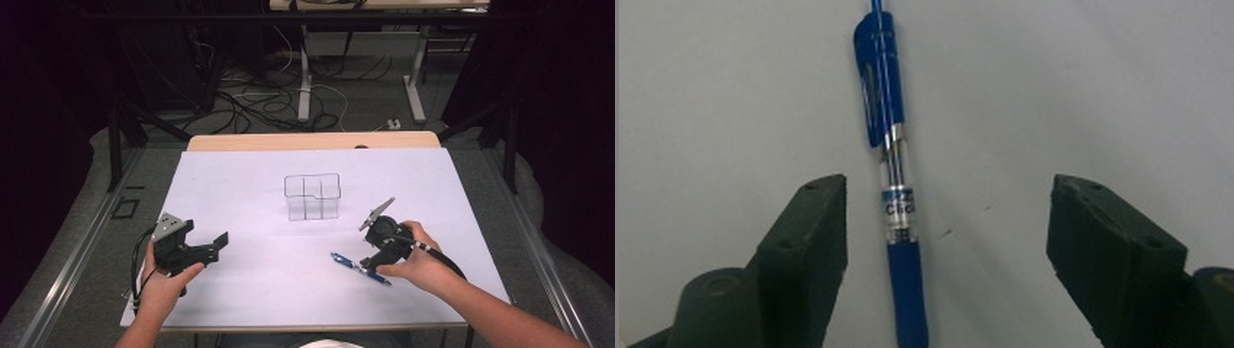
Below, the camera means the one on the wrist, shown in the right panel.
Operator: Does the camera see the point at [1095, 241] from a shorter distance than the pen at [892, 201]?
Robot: yes
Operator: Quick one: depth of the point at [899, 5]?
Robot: 17.0 centimeters
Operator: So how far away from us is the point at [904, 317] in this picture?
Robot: 15.1 centimeters
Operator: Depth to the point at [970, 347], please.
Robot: 15.9 centimeters
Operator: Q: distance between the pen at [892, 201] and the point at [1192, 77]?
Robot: 12.9 centimeters
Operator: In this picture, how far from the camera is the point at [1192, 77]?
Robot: 17.3 centimeters
